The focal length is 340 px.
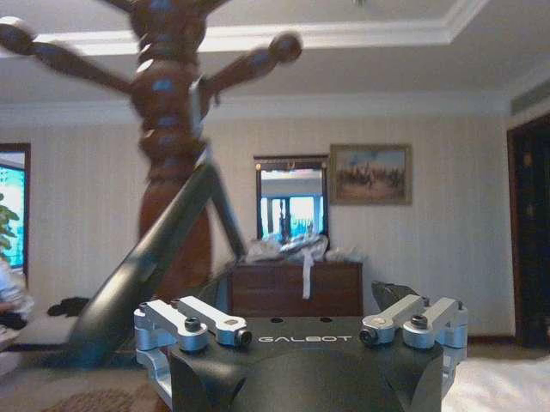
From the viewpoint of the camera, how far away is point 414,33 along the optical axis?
2.450 m

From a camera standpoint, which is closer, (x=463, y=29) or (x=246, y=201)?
(x=463, y=29)

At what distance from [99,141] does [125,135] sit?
283 mm

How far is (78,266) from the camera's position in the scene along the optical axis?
11.364 feet

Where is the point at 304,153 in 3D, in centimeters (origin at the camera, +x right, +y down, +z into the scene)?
(28.4, -58.4, 345.4)

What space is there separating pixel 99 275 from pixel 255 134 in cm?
216.1

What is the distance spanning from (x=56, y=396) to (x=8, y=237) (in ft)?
6.447

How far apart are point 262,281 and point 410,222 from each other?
161.6 cm

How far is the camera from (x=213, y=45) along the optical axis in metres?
2.488

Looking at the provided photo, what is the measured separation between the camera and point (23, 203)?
352.5cm

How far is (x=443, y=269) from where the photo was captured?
335.9 centimetres

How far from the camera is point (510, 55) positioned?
2682 mm

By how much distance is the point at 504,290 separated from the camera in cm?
333.0

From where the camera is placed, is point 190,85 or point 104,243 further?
point 104,243

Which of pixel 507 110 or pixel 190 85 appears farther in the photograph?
pixel 507 110

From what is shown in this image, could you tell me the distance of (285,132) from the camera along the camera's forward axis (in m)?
3.466

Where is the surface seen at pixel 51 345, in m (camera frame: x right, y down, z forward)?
(-1.819, 1.091, 2.706)
